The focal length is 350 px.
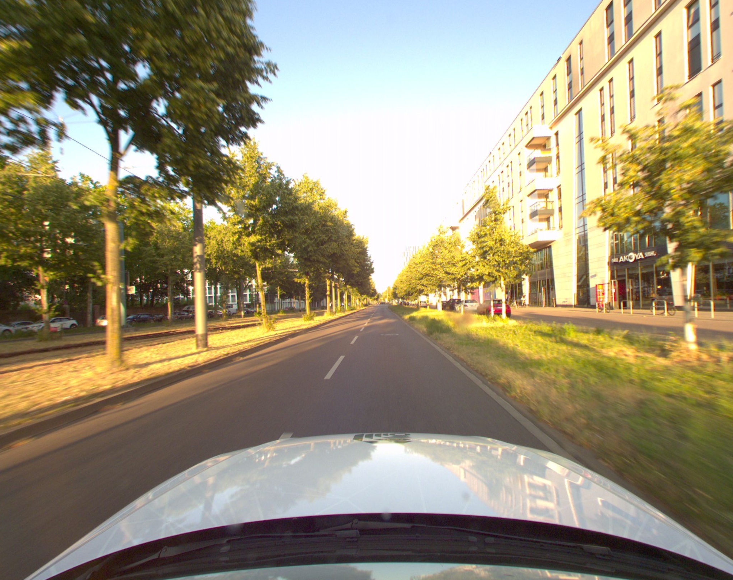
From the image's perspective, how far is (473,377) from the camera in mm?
6813

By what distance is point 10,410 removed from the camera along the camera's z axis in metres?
4.85

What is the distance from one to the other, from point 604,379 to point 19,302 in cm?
8320

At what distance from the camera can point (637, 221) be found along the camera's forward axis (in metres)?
7.72

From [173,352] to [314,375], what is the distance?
6310 mm

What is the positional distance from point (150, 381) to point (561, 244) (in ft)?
129

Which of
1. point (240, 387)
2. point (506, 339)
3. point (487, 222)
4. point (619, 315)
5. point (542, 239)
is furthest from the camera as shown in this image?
point (542, 239)

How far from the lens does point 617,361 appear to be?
6.56m

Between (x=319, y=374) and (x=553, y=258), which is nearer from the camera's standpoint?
(x=319, y=374)

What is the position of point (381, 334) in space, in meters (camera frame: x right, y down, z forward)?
(0.74, 2.14, 17.01)

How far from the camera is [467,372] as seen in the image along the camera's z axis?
7262 millimetres

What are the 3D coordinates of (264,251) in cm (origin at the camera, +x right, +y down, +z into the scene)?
(-512, -191, 1787)

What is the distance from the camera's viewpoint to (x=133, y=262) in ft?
130

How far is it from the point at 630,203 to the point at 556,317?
1746 centimetres

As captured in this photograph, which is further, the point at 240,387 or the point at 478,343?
the point at 478,343

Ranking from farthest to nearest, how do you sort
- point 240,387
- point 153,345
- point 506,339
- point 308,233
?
point 308,233 > point 153,345 > point 506,339 > point 240,387

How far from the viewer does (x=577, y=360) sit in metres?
6.82

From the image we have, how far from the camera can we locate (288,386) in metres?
6.47

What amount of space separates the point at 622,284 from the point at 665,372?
95.7 feet

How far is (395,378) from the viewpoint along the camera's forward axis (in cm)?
692

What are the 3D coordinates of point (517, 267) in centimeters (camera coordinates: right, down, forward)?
(749, -109, 1710)

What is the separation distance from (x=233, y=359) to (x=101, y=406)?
14.9 ft

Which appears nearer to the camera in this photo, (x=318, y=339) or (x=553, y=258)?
(x=318, y=339)
